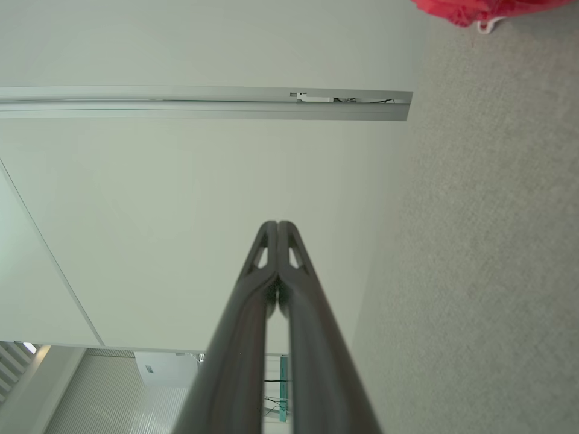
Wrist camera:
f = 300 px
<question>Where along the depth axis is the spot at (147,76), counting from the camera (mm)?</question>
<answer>About 603 millimeters.</answer>
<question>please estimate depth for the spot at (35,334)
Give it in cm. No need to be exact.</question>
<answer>I'd estimate 118 centimeters.</answer>
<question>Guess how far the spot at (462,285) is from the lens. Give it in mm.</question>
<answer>Approximately 222 millimeters.</answer>
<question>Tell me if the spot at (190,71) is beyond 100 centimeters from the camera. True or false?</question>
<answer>false</answer>
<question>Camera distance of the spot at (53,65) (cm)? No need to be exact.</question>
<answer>58 centimeters from the camera.</answer>
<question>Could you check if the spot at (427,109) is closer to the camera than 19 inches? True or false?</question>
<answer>true</answer>
